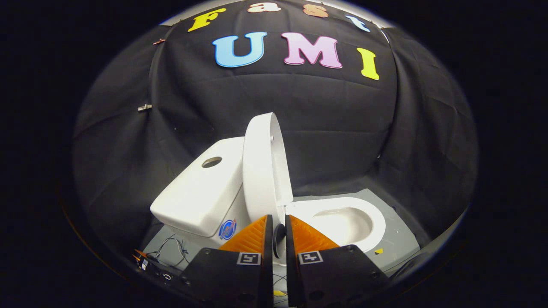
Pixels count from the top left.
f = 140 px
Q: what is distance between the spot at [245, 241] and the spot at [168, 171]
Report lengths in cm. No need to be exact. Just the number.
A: 120
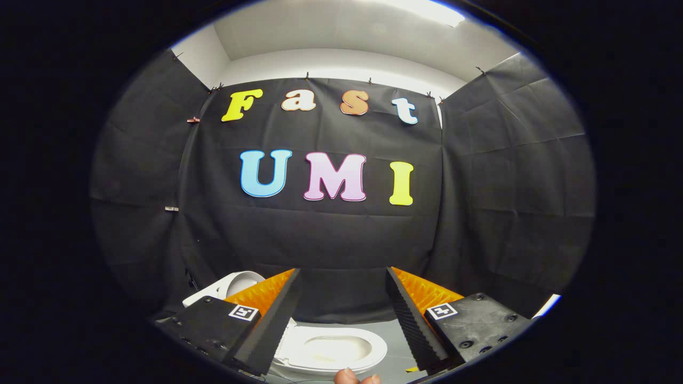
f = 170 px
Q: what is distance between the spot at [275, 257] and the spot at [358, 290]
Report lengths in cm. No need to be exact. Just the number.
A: 60
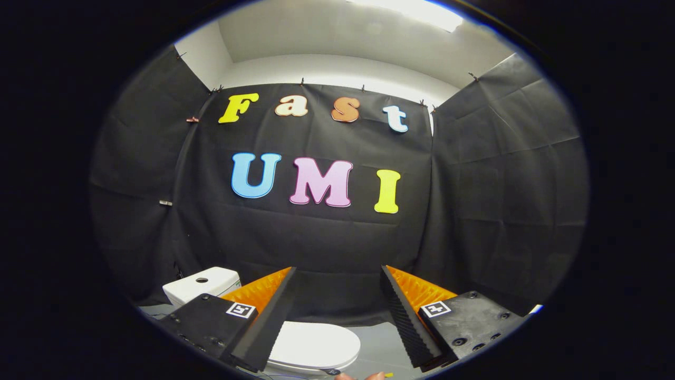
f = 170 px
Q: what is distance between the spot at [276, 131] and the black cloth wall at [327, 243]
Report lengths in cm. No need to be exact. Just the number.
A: 88
